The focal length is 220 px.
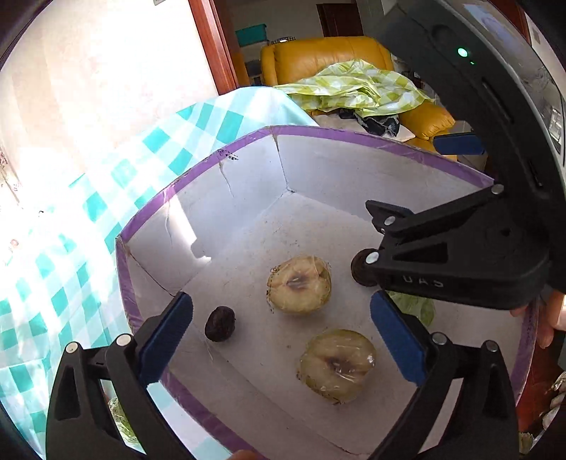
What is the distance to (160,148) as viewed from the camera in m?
0.42

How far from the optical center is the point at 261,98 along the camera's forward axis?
30.8 cm

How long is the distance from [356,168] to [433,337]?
9.19 inches

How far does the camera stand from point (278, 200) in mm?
343

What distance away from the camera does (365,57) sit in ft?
2.94

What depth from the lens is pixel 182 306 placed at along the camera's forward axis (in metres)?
0.09

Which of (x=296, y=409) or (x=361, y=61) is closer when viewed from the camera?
(x=296, y=409)

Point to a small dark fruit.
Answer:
(220, 323)

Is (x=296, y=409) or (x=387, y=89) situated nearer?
(x=296, y=409)

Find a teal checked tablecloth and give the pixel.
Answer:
(88, 212)

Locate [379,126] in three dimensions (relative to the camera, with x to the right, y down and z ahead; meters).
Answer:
(0.424, -0.459, 0.798)

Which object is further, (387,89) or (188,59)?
(387,89)

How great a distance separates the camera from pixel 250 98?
0.32 metres

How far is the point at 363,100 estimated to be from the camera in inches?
31.24

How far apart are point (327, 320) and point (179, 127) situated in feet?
1.66

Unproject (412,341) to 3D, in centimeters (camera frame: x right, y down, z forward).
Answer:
(4.9, 4.0, 6.3)

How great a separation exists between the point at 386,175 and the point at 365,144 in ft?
0.15

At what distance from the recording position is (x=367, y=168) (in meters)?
0.25

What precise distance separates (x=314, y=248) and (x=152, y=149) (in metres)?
0.43
